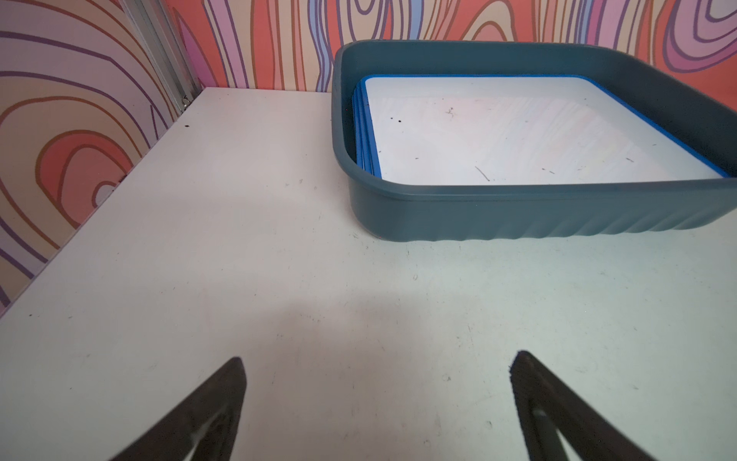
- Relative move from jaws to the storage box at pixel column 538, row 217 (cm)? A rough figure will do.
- 12 centimetres to the right / 1 centimetre up / 10 centimetres forward
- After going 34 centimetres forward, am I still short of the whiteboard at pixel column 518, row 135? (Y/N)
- N
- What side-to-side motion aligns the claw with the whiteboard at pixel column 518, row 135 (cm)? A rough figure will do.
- 14 centimetres to the right
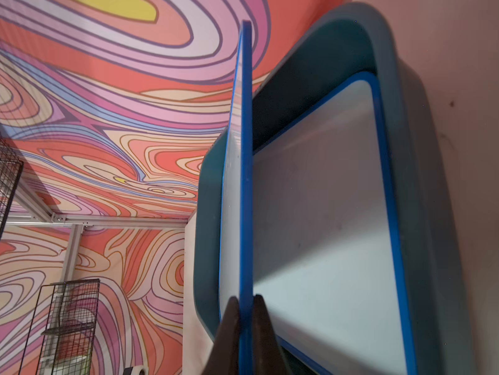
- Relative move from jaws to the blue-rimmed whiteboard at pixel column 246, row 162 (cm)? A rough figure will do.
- 0 centimetres to the left / 5 centimetres up / 3 centimetres forward
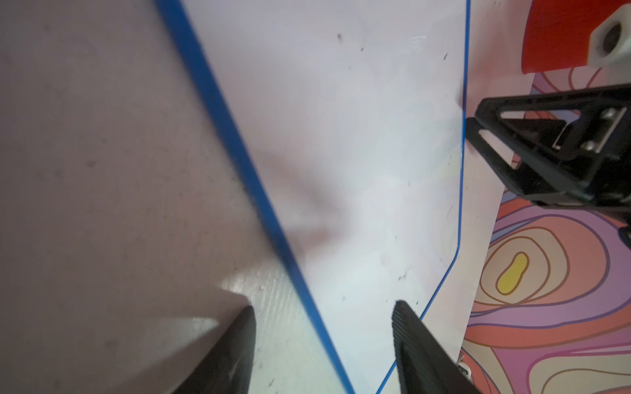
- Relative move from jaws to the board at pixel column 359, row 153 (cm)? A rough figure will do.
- 2 centimetres to the right / 5 centimetres up / 5 centimetres forward
